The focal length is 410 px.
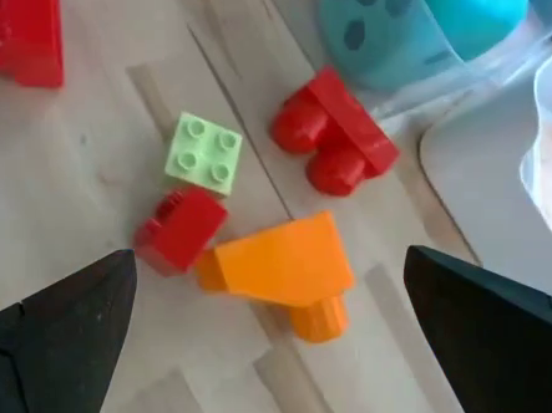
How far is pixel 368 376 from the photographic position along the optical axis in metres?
0.22

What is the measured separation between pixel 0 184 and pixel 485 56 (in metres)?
0.26

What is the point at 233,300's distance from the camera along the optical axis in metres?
0.20

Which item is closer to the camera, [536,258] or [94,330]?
[94,330]

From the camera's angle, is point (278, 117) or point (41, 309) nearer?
point (41, 309)

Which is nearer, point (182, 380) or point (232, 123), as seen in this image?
point (182, 380)

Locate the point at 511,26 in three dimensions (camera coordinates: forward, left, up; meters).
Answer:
(0.217, -0.121, 0.093)

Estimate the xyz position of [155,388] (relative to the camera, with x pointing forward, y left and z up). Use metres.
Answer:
(0.170, 0.052, -0.078)

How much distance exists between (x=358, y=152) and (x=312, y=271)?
2.81 inches

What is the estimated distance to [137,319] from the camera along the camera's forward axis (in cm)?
17.2

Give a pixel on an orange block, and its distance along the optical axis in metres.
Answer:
(284,269), 0.177 metres

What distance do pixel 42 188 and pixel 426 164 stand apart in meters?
0.23

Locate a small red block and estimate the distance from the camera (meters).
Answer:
[182,227], 0.158 meters

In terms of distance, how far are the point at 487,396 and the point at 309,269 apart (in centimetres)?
10.5

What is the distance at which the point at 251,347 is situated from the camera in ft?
0.64

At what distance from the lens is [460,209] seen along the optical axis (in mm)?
272

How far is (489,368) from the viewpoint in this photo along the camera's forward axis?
8.1cm

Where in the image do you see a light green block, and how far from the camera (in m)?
(204, 152), 0.182 m

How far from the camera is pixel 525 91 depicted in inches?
8.36

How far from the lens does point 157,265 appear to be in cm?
16.9
